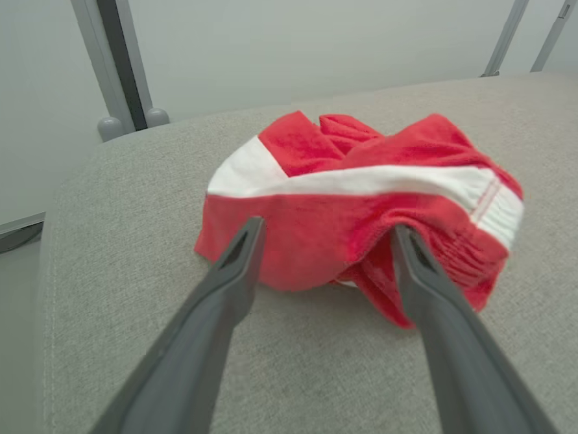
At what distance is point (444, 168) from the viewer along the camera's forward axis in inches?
4.47

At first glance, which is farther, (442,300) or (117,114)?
(117,114)

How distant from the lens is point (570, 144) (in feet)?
1.12

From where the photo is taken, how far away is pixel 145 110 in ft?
2.05

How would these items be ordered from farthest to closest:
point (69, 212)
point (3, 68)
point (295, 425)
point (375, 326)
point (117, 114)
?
1. point (117, 114)
2. point (3, 68)
3. point (69, 212)
4. point (375, 326)
5. point (295, 425)

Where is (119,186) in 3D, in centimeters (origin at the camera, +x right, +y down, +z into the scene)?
(-15.4, -2.8, 30.8)

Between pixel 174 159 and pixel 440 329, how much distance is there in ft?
1.02

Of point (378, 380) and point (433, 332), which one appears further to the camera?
point (378, 380)

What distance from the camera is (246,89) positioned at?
682mm

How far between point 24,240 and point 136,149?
0.51 metres

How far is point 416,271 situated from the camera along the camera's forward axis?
0.08 meters

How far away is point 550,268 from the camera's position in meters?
0.21

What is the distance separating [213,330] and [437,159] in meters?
0.10

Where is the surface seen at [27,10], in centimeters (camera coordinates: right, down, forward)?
(-36.3, -28.6, 45.9)

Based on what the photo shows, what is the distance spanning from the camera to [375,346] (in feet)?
0.59

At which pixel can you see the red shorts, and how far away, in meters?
(372,149), 0.132 meters

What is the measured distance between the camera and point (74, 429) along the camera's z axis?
0.590 feet

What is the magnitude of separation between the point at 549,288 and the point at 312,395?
18.0 centimetres
